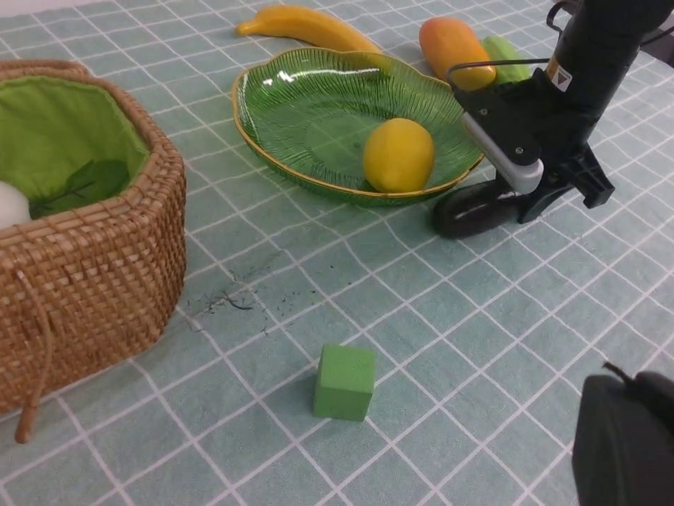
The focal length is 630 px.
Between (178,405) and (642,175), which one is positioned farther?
(642,175)

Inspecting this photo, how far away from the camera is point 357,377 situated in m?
0.42

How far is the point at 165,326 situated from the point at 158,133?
0.14 meters

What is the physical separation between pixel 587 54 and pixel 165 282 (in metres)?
0.34

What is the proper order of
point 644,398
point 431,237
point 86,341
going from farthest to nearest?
point 431,237
point 86,341
point 644,398

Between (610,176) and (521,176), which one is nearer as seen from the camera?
(521,176)

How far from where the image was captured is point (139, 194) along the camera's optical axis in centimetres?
36.5

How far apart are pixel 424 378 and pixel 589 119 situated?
238mm

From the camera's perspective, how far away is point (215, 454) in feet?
1.34

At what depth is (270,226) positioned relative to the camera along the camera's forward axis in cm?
57.0

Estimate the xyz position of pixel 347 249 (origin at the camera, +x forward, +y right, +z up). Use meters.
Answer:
(0.563, 0.009, 0.003)

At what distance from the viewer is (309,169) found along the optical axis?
621 mm

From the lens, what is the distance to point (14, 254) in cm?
32.9

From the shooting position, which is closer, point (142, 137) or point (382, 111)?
point (142, 137)

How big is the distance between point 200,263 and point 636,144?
559 millimetres

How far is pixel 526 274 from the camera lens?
1.901 feet

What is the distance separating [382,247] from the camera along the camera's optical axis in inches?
22.61

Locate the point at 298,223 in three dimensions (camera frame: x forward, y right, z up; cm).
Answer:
(57.6, -3.4, 2.6)

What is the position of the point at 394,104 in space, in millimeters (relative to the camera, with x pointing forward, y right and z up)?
(685, 62, 161)

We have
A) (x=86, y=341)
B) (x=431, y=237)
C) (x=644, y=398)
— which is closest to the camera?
(x=644, y=398)

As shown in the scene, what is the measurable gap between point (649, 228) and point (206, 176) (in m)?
0.45

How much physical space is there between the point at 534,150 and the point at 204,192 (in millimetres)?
293

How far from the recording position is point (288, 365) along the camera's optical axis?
0.47 m
